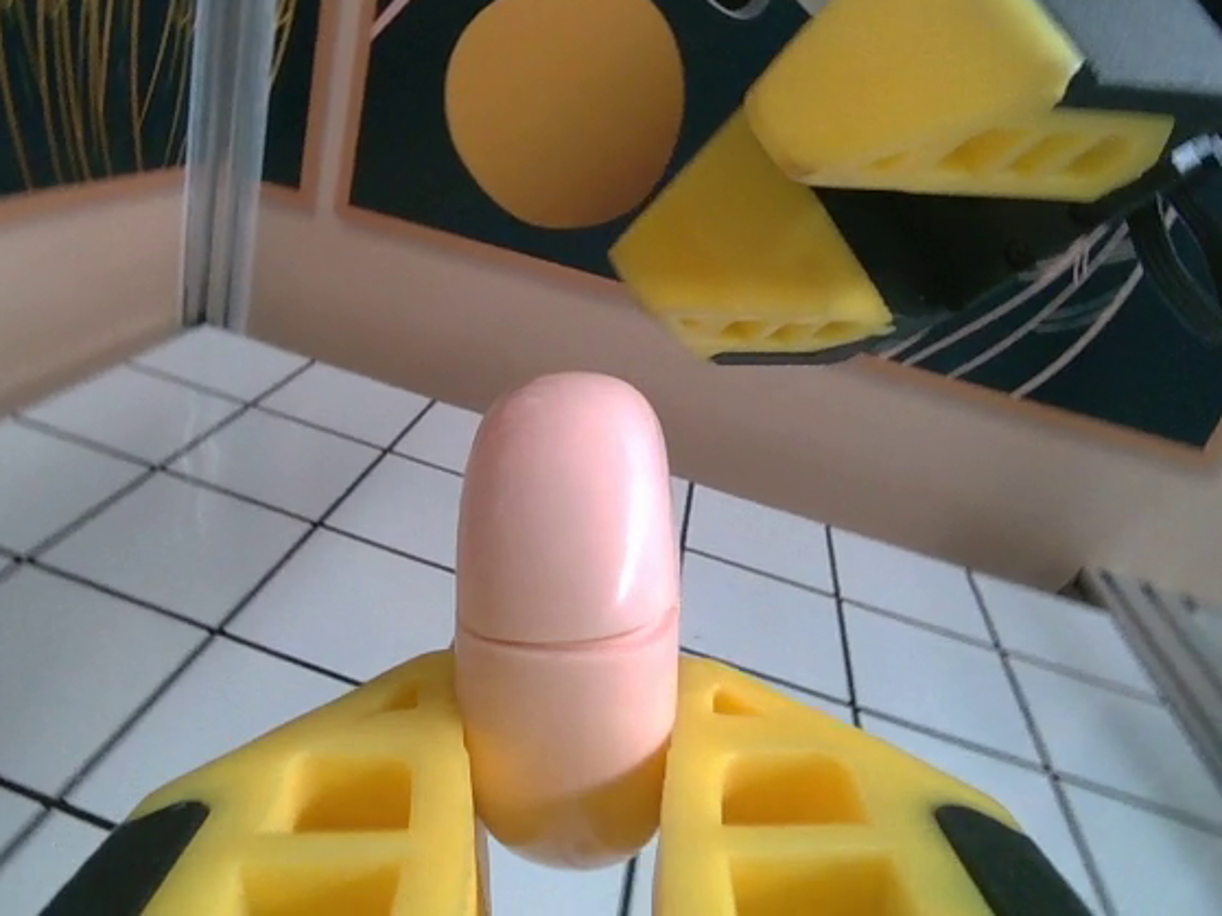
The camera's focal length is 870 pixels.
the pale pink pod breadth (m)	0.019
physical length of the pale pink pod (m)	0.044
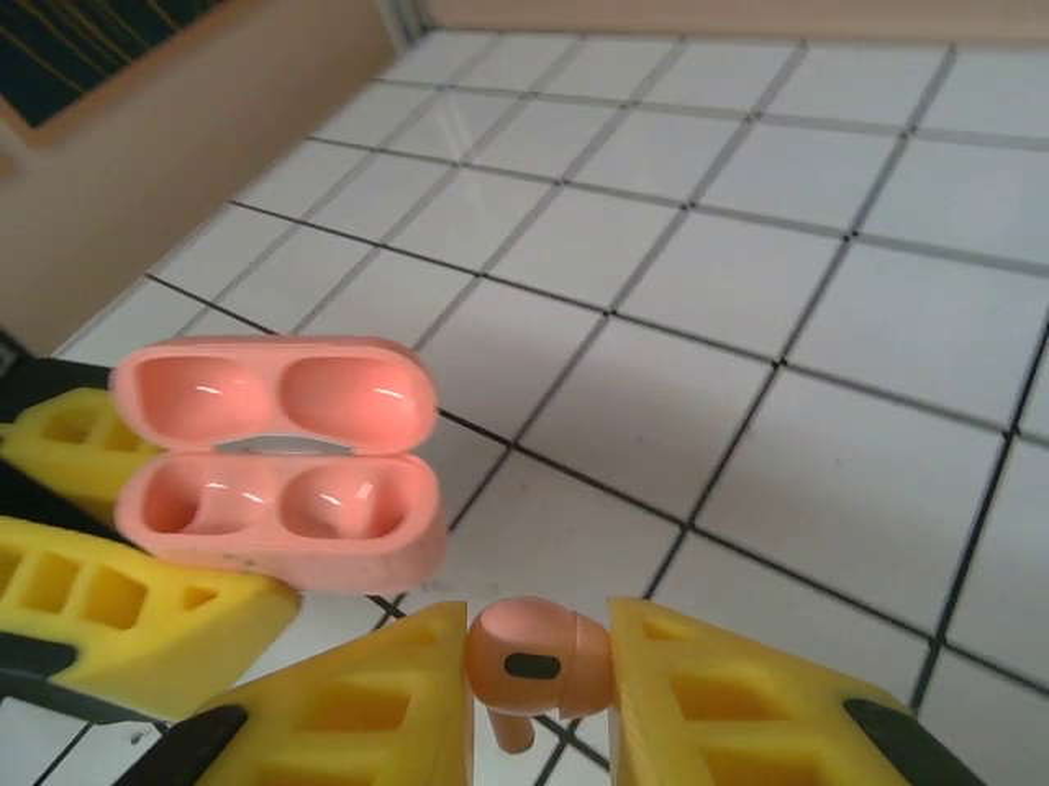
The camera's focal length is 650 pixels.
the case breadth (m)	0.055
